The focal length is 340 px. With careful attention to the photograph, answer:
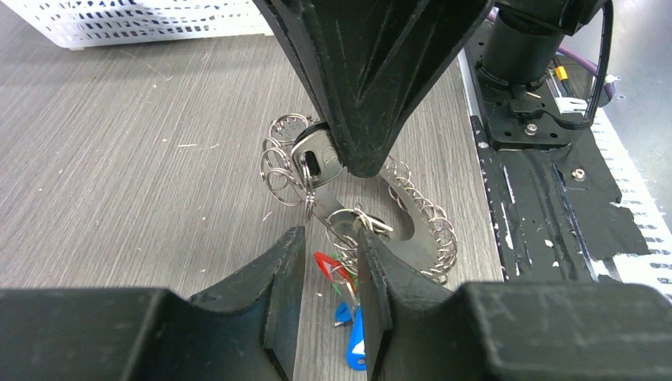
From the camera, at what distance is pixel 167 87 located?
367mm

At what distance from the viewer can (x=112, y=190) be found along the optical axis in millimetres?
290

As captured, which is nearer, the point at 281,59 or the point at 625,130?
the point at 625,130

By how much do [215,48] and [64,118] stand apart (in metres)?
0.17

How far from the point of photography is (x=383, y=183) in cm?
28.5

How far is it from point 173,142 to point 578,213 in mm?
350

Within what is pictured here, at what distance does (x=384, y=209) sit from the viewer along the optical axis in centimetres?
27.1

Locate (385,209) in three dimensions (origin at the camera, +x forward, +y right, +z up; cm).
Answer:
(27.1, 3.9, -1.3)

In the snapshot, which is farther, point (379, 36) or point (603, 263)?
point (603, 263)

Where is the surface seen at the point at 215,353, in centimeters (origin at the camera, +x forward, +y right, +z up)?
(4.9, -1.7, -2.3)

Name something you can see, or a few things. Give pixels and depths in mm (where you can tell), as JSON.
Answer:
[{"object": "keyring", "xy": [408, 222]}, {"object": "silver key", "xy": [315, 165], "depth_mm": 135}]

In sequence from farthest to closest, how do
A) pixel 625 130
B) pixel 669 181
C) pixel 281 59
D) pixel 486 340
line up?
1. pixel 281 59
2. pixel 625 130
3. pixel 669 181
4. pixel 486 340

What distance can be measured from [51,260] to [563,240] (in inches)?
15.02

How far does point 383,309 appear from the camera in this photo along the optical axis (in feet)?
0.23

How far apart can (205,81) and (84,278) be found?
226mm

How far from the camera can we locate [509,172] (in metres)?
0.29

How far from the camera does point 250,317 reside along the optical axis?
5.5 cm

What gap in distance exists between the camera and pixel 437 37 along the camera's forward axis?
11.4 centimetres
